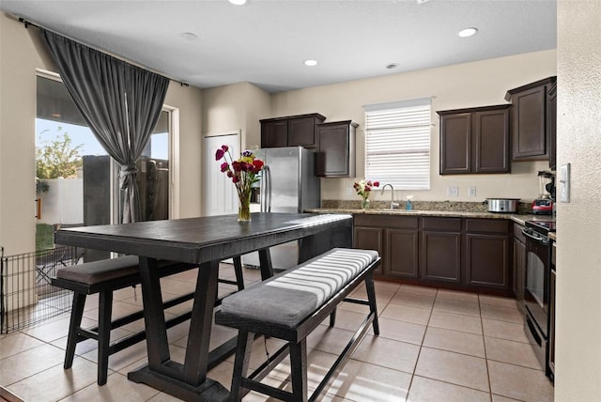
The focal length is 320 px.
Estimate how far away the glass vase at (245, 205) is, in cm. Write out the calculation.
Edges: (244, 190), (244, 221)
Real span ≈ 23.6 cm
Span in the image = 221 − 190 = 31 px
Distance = focal length × real span / span in the image = 320 × 23.6 / 31 = 243.6 cm
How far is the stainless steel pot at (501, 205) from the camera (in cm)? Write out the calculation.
Edges: (486, 204), (518, 204)
Real span ≈ 36.8 cm
Span in the image = 518 − 486 = 32 px
Distance = focal length × real span / span in the image = 320 × 36.8 / 32 = 368.0 cm
